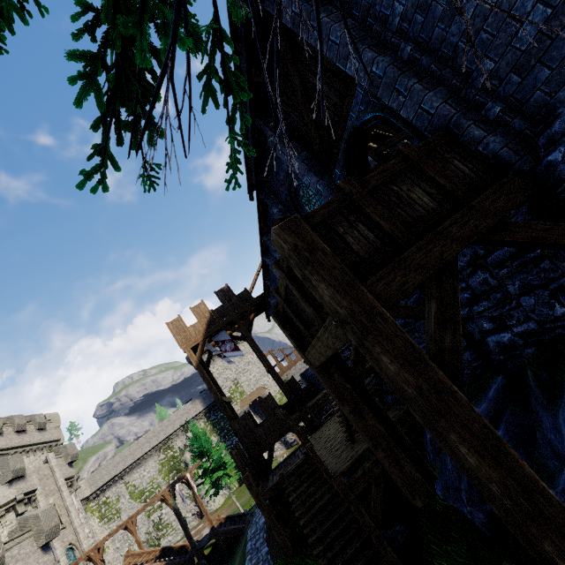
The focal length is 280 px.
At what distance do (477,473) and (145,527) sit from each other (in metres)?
60.7

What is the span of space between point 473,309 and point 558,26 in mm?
4090

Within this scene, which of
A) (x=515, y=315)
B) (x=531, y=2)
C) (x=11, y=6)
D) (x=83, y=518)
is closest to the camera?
(x=11, y=6)

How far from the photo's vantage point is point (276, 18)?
1.54m

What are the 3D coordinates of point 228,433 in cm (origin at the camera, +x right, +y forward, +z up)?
(-959, 4988, -2673)

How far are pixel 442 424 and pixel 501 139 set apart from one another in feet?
11.3

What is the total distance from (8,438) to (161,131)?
138 feet

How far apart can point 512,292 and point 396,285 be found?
306 centimetres

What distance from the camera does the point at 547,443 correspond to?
13.2 ft

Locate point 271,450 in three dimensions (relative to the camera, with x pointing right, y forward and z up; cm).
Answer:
(-66, 1698, -1011)

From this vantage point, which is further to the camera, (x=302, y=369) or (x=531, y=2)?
(x=302, y=369)

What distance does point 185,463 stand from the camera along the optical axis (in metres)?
47.6

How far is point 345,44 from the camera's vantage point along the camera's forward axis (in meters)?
4.33

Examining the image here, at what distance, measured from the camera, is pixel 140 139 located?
1.33m

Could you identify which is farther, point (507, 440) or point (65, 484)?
point (65, 484)

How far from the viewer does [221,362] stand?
170 ft

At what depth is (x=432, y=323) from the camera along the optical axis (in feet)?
8.95

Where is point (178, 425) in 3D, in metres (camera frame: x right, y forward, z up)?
(-18.23, 49.66, -25.22)

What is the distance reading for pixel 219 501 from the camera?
4531 cm

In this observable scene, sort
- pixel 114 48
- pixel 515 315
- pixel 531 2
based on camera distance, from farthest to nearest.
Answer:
pixel 515 315
pixel 531 2
pixel 114 48

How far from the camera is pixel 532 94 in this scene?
3.25 metres

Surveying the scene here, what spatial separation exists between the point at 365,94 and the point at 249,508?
36.0m

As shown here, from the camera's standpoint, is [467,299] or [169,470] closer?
[467,299]
